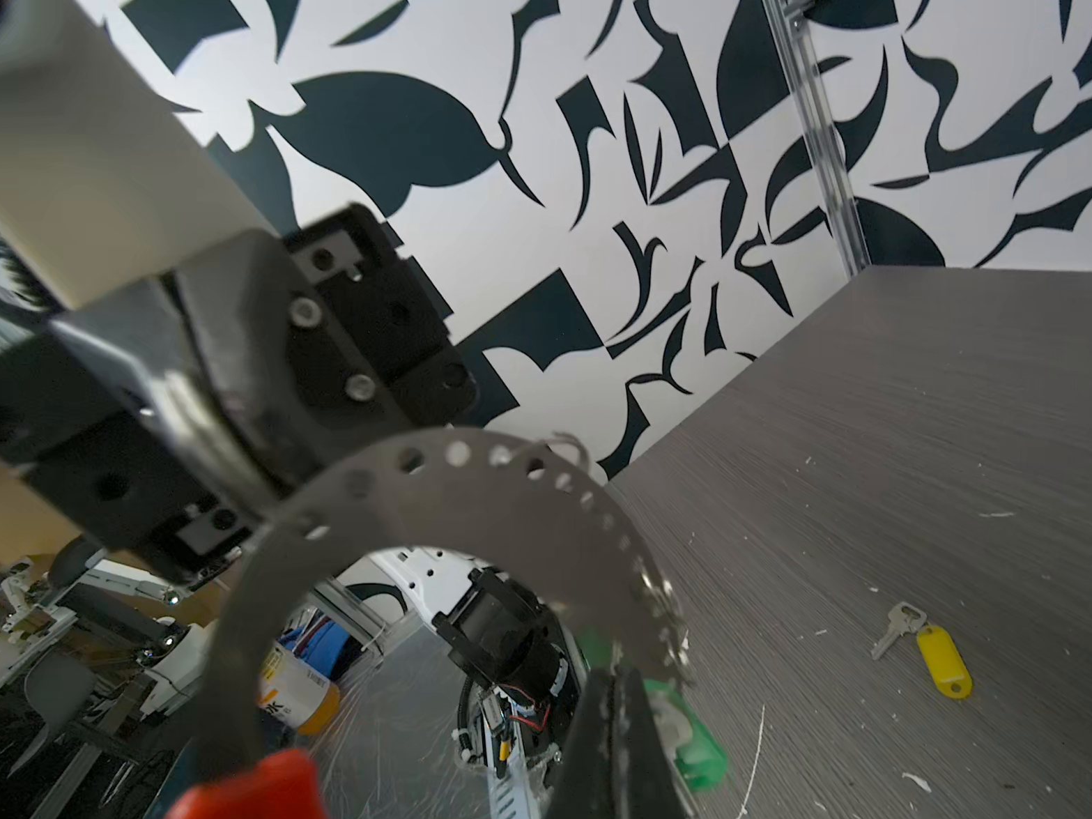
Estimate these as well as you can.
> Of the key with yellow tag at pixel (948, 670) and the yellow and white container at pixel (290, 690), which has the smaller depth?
the key with yellow tag
